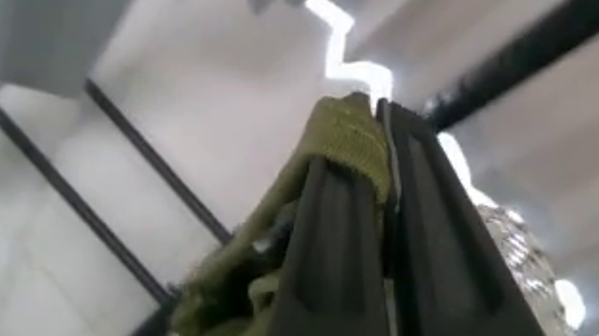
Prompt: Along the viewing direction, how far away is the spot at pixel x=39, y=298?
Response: Close to 832 mm.

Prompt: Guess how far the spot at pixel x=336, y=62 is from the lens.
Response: Its depth is about 1306 mm.

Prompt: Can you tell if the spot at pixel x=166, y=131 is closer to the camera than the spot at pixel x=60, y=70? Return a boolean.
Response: False

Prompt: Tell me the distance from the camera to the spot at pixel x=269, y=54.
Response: About 1230 mm.

